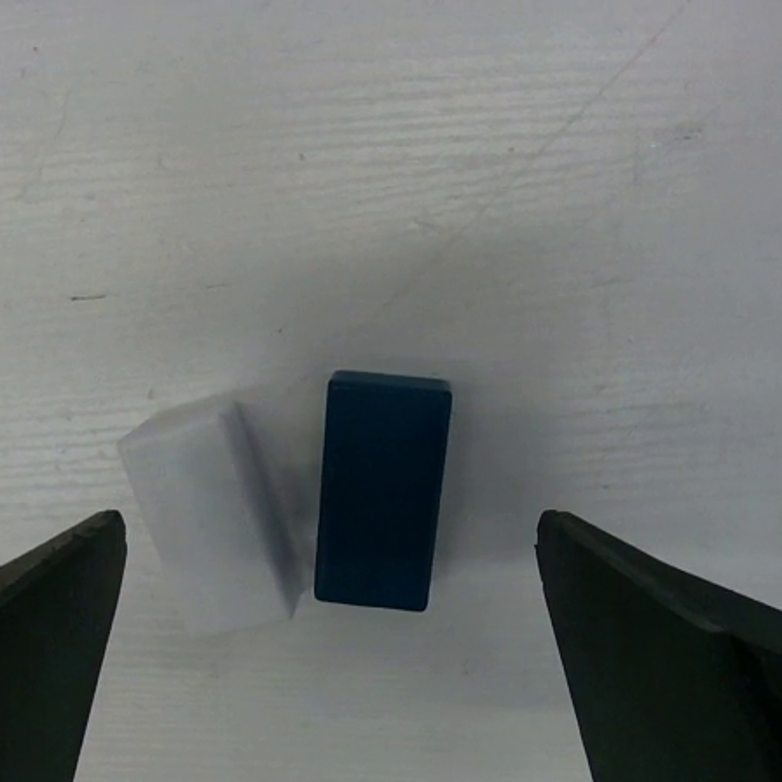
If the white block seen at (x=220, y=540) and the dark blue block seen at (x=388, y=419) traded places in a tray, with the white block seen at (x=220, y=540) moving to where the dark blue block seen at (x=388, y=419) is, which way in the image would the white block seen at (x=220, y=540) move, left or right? right
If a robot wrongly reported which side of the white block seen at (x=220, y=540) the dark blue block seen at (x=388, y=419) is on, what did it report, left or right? left
